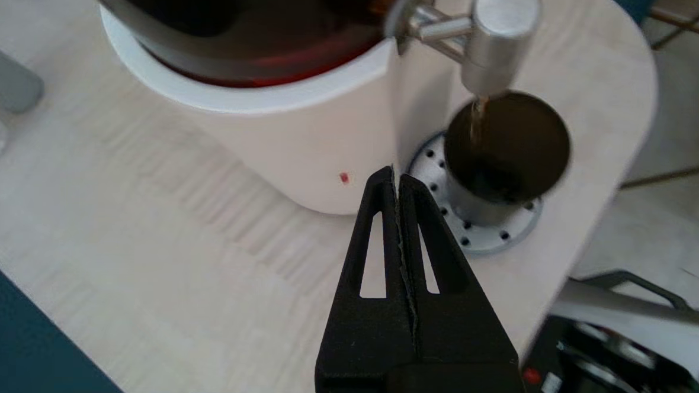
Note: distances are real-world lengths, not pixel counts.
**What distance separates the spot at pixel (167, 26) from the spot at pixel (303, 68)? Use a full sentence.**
Measured point to point, the spot at pixel (167, 26) and the spot at pixel (303, 68) are 5.7 centimetres apart.

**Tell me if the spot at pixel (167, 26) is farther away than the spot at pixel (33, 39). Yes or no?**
no

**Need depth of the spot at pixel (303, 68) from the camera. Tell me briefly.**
The spot at pixel (303, 68) sits 17.6 centimetres from the camera.

